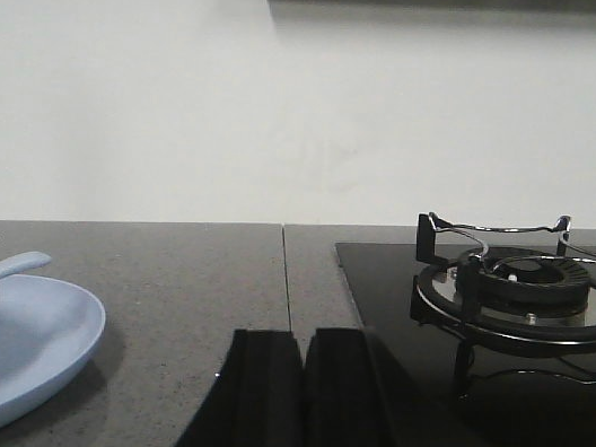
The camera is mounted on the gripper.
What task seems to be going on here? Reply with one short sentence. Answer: It isn't clear, but the gripper is facing a kitchen counter and may be about to handle something there.
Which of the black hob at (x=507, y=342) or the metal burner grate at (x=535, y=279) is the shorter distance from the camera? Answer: the black hob
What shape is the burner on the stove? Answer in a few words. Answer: Round, like a ring
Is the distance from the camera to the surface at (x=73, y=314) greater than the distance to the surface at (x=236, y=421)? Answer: yes
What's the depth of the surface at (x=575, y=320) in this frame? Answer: ~42.5 cm
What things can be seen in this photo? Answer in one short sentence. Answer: A gas hob with a burner, part of a pale blue dish, a grey countertop, a white wall and dark gripper fingers are in view.
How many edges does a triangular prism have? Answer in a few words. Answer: Nine edges
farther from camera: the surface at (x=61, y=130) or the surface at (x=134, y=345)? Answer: the surface at (x=61, y=130)
